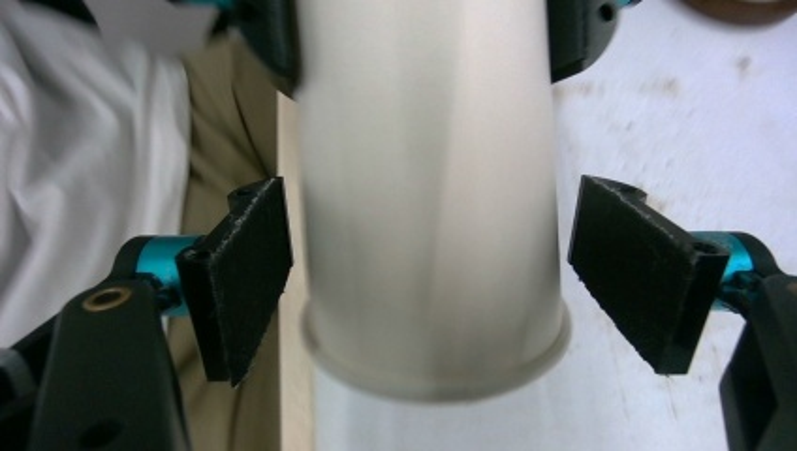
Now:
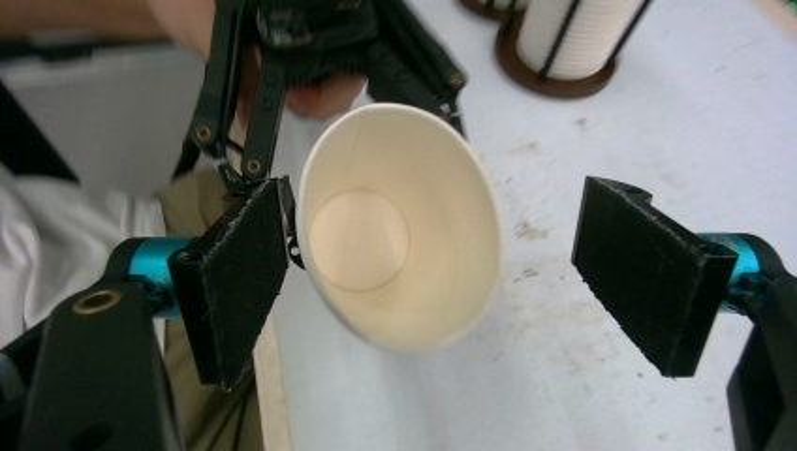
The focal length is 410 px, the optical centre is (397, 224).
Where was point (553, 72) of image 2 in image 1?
out of view
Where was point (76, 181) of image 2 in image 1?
[89, 20]
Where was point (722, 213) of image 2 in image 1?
out of view
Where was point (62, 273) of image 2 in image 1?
[62, 136]
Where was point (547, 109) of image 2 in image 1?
[702, 37]
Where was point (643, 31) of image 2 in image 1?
out of view
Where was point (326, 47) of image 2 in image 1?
out of view
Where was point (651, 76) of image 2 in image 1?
out of view
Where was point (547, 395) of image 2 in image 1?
[624, 405]
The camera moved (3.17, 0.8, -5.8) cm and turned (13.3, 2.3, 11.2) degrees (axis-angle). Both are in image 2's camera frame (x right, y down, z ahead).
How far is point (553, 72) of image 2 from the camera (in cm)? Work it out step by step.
In image 1: out of view, so can't triangulate
Depth ~ 33.3 cm
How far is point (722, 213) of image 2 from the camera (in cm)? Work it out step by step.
In image 1: out of view, so can't triangulate
Depth ~ 28.9 cm
